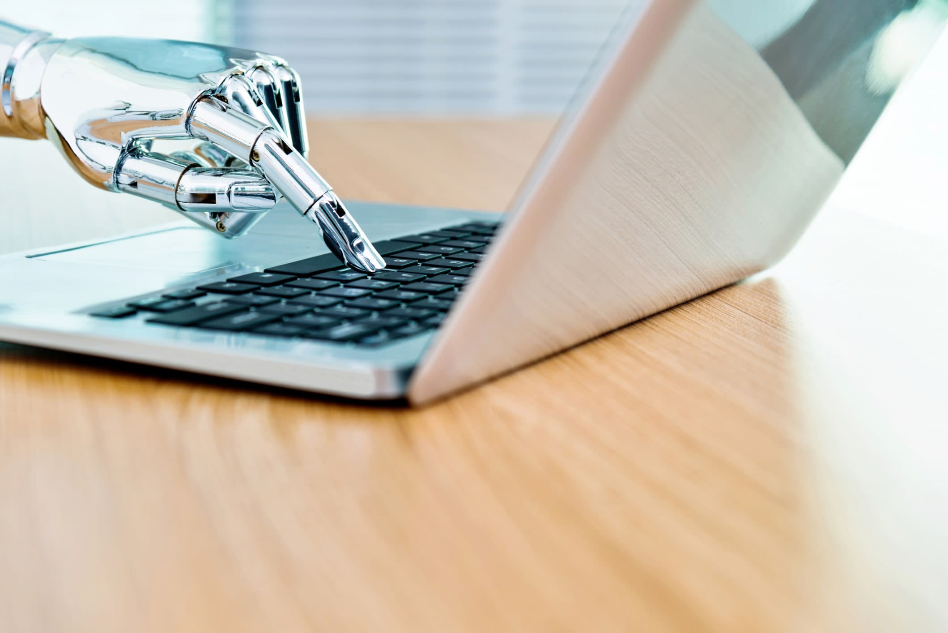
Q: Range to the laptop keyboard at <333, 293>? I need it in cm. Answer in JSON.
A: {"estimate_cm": 74.0}
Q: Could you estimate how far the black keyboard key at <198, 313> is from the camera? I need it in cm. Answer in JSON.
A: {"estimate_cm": 69.3}
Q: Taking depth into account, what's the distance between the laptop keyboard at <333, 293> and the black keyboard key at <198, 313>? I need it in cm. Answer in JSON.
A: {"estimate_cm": 7.6}
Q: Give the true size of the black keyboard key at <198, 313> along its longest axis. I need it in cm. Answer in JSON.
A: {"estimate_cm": 4.6}
